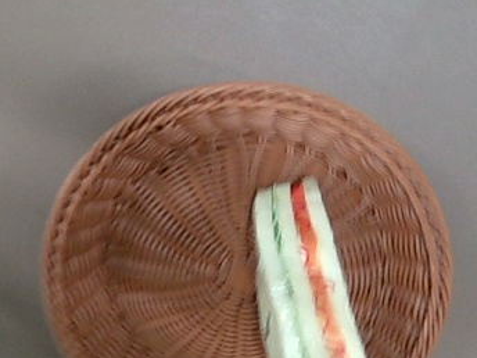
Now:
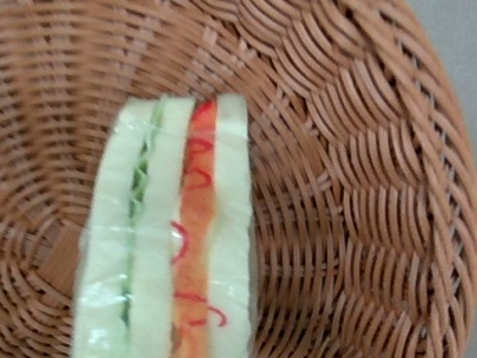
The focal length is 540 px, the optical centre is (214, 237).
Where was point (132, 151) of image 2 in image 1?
[269, 217]
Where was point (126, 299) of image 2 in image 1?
[289, 286]
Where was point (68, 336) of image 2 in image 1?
[244, 317]
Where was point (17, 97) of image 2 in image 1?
[198, 202]
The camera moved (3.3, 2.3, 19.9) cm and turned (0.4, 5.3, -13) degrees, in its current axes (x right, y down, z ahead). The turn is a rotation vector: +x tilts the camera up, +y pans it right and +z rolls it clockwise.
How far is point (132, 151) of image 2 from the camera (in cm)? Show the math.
In image 1: (269, 217)
Lens distortion: small
With the camera's turn undone = (269, 217) rotated by (-0.4, -5.3, 13) degrees = (222, 228)
Shift in x = 222 − 132 = 90 px
Pixels from centre = 222 − 214 = 8 px
Depth = (focal length × move right − pixels from centre × move ahead) ÷ shift = (540 × 3.3 − 8 × 19.9) ÷ 90 = (1782 − 159.2) ÷ 90 = 1622.8 ÷ 90 = 18.0 cm
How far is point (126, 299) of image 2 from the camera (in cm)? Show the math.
In image 1: (289, 286)
Lens distortion: small
With the camera's turn undone = (289, 286) rotated by (-0.4, -5.3, 13) degrees = (226, 299)
Shift in x = 226 − 126 = 100 px
Pixels from centre = 226 − 214 = 12 px
Depth = (focal length × move right − pixels from centre × move ahead) ÷ shift = (540 × 3.3 − 12 × 19.9) ÷ 100 = (1782 − 238.8) ÷ 100 = 1543.2 ÷ 100 = 15.4 cm
